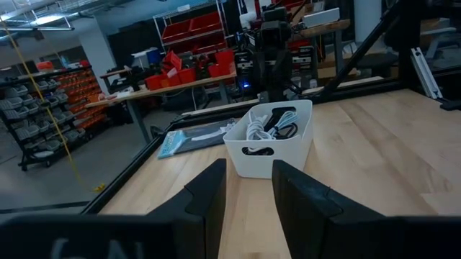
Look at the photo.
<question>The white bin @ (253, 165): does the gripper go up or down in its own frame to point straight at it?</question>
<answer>down</answer>
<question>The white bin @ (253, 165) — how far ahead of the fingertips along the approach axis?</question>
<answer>26.9 cm</answer>
